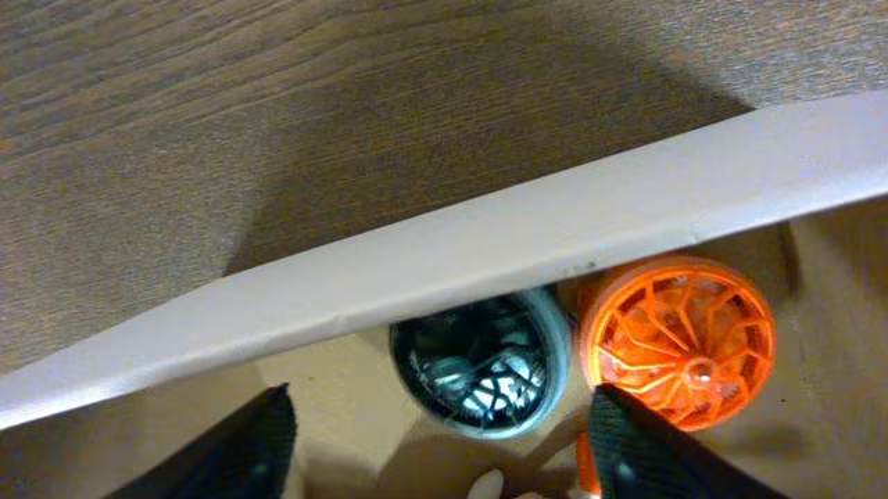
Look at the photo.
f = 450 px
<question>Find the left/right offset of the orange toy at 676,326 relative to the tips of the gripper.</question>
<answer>right 6.3 centimeters</answer>
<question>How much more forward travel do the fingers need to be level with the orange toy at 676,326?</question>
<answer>2.9 centimeters</answer>
